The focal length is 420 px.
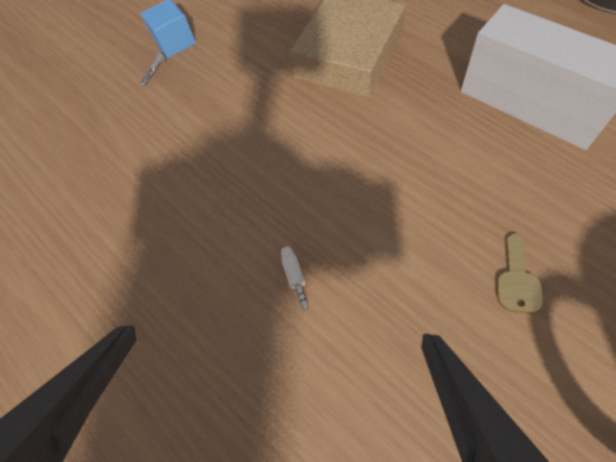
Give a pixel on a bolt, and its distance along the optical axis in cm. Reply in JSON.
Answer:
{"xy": [152, 68], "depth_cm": 31.0}

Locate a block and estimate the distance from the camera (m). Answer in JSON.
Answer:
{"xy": [544, 75], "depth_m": 0.229}

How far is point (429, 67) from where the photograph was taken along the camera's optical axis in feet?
0.946

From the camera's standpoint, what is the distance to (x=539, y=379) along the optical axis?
19.6cm

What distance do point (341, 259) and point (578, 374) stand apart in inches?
4.91

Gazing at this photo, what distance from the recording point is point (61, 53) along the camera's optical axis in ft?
1.106

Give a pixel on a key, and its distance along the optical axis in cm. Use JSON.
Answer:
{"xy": [518, 282], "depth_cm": 21.4}

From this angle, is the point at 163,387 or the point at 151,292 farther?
the point at 151,292

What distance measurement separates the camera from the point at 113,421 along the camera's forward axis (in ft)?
0.685

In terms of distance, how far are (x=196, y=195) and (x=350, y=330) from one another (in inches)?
4.95

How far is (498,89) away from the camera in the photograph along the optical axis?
0.839 ft

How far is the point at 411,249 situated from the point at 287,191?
8.2 cm

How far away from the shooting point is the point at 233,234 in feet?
0.813

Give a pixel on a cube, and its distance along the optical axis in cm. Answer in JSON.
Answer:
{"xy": [168, 28], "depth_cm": 30.4}

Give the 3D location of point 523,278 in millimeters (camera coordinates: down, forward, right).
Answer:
(24, 215, 109)

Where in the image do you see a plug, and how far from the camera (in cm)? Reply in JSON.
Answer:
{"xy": [294, 274], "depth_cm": 22.4}

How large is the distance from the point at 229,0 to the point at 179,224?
205mm

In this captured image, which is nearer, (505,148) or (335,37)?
(505,148)

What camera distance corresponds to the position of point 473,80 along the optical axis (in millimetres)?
263

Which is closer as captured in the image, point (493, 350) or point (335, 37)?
point (493, 350)

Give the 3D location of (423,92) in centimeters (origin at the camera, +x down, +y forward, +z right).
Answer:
(-9.1, 27.9, 7.7)

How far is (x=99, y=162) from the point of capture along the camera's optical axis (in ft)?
0.929
